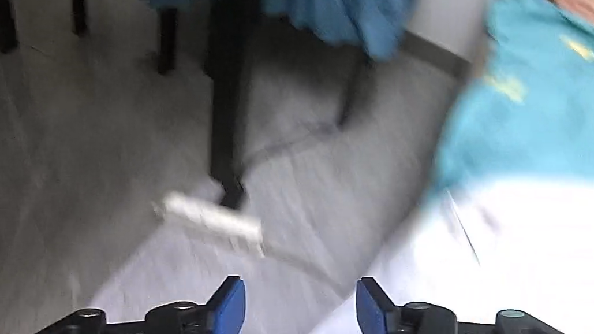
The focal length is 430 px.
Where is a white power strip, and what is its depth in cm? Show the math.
Pixel: (202, 215)
Edges: (162, 203), (263, 238)
Size in the image = sqrt((263 - 162)^2 + (238 - 203)^2) = 107 px
True size ≈ 16.7 cm
Depth = focal length * true size / size in the image = 430 * 16.7 / 107 = 67.1 cm
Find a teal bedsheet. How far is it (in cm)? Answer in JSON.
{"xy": [564, 100], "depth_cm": 39.3}
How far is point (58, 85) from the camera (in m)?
0.830
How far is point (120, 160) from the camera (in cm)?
73.6
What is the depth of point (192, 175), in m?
0.746
